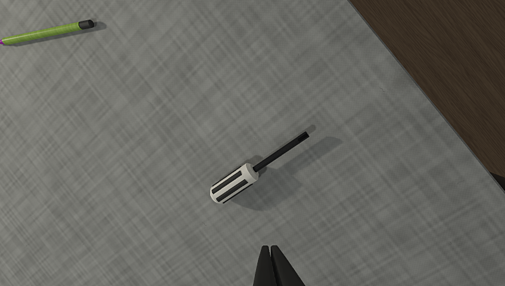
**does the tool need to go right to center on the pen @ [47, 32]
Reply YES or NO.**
NO

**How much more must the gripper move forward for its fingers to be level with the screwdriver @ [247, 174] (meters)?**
In the gripper's forward direction, the gap from the tips to the screwdriver @ [247, 174] measures 0.136 meters.

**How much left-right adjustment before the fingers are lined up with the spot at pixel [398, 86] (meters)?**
To be in line with the spot at pixel [398, 86], the fingertips should slide 0.123 meters to the right.

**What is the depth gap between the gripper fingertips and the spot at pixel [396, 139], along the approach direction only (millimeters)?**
Moving straight along its axis, the tool tip reaches the level of the spot at pixel [396, 139] after 125 millimeters.

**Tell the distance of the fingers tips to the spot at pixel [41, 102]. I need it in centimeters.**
Straight-line range from the fingertips to the spot at pixel [41, 102]: 32.7 centimeters.

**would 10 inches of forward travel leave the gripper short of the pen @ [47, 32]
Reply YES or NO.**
NO

